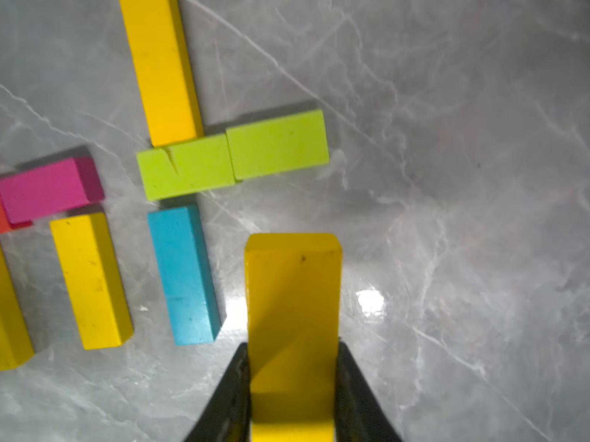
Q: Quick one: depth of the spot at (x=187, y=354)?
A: Approx. 18.9 cm.
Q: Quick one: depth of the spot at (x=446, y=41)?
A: Approx. 15.3 cm.
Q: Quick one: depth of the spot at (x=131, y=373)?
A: Approx. 19.3 cm.
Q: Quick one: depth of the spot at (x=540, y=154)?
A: Approx. 16.3 cm.
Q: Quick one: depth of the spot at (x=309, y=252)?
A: Approx. 7.2 cm.
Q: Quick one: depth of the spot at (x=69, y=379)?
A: Approx. 19.6 cm.
